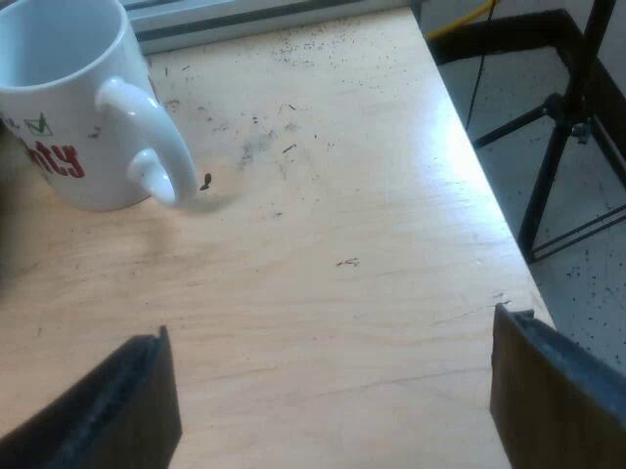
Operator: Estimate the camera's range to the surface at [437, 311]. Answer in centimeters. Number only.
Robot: 30.1
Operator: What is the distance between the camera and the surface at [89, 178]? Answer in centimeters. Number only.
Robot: 33.0
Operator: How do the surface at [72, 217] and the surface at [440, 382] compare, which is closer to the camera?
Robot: surface at [440, 382]
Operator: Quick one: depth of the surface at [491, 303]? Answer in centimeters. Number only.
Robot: 30.2
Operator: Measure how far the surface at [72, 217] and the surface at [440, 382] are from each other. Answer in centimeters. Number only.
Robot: 23.1
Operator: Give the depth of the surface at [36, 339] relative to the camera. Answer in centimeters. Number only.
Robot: 31.1
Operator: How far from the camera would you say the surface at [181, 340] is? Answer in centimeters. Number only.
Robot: 30.4
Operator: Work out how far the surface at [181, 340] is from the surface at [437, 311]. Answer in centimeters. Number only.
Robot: 13.0
